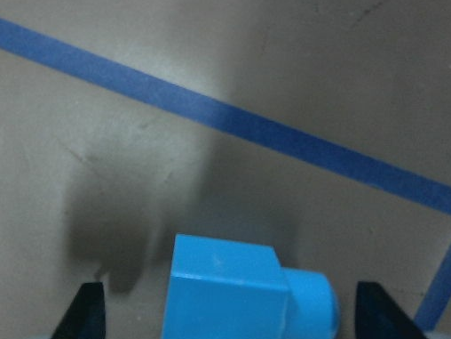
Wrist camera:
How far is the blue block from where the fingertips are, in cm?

3.2 cm

